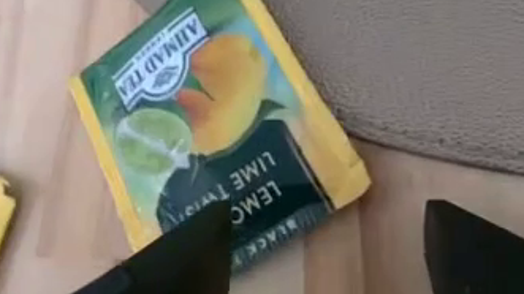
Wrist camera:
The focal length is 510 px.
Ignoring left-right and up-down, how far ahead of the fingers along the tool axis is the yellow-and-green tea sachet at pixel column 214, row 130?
2.1 cm
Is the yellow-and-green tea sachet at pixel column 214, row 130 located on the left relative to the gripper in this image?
Yes
